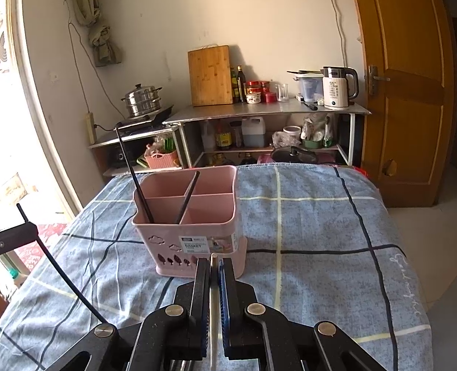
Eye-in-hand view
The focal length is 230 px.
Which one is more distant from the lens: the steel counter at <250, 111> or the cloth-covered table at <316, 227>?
The farther one is the steel counter.
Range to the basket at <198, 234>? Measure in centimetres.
The depth is 28.4 centimetres.
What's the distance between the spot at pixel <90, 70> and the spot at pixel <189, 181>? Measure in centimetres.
Somewhere around 166.6 centimetres.
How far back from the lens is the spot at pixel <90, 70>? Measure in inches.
I'd estimate 53.1 inches.
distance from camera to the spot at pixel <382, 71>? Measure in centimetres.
Roughly 97.2 centimetres from the viewpoint.
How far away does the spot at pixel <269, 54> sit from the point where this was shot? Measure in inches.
54.7 inches from the camera.
